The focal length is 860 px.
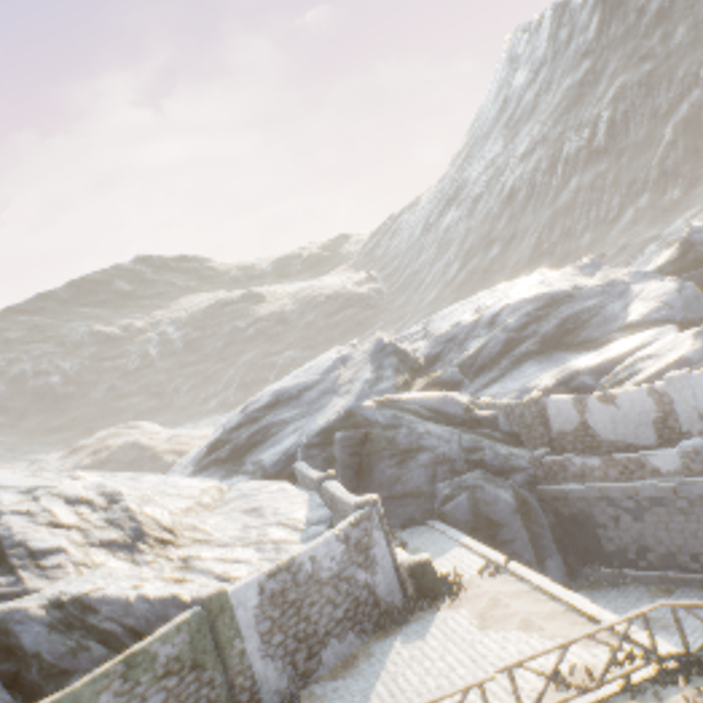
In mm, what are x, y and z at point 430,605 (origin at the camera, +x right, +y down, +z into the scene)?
(2134, 6899, 23736)

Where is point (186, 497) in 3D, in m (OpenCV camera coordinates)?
(-6.64, 5.86, 34.59)

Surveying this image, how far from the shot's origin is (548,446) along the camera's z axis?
32909 mm

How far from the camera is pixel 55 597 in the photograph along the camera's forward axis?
20.9 meters

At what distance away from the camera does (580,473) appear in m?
31.0

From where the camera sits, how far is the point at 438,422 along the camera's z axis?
3488 cm

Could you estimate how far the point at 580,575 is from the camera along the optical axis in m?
31.1

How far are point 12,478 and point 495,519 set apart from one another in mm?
17989

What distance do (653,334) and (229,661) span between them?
26.8m

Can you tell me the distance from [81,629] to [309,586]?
218 inches

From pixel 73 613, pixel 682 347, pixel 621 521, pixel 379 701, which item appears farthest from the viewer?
pixel 682 347

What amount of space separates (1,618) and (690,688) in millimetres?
15199

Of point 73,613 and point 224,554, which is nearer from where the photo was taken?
point 73,613

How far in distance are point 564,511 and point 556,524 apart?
0.64m

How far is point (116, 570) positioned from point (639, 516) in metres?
17.0

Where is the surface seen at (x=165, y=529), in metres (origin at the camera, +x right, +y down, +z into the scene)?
(-6.07, 5.79, 28.03)

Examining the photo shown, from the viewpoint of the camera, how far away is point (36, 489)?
29702mm

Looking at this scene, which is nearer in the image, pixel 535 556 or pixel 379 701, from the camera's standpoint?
pixel 379 701

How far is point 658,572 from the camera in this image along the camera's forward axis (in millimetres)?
28827

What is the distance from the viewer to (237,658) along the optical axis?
1974cm

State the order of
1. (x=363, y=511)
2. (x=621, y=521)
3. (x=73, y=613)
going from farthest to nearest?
(x=621, y=521) > (x=363, y=511) > (x=73, y=613)

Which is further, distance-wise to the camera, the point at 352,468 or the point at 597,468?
the point at 352,468

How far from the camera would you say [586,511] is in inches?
1220
